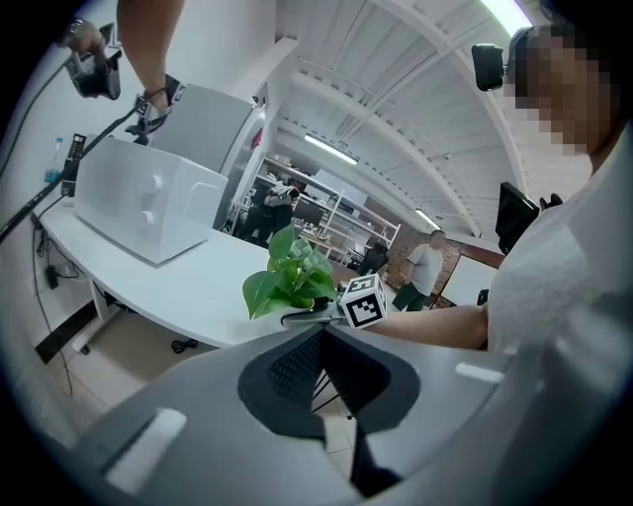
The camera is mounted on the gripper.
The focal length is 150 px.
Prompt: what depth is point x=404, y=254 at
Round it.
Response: around 487cm

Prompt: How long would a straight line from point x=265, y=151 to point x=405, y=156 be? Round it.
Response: around 288cm

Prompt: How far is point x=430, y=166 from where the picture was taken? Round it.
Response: around 209cm

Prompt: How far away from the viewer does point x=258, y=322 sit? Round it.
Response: around 30cm

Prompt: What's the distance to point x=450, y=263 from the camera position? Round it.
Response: around 344cm

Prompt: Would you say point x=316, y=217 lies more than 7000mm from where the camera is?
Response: no

